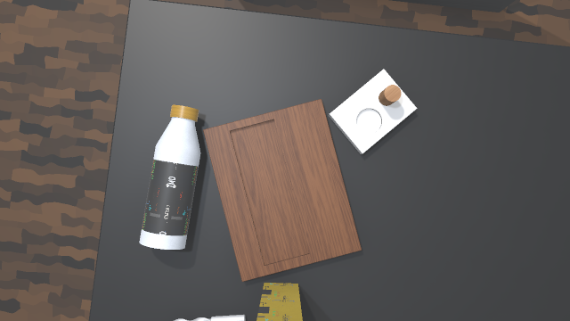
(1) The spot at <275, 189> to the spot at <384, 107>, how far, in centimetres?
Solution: 16 centimetres
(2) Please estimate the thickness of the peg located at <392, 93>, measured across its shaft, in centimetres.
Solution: 2 centimetres
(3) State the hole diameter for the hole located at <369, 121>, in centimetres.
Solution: 3 centimetres
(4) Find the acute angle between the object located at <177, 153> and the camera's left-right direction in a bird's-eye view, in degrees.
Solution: 81°
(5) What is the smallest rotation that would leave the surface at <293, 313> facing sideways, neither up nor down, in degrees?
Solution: 0°
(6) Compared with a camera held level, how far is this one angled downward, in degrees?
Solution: 88°
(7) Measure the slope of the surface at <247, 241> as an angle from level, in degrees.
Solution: 0°
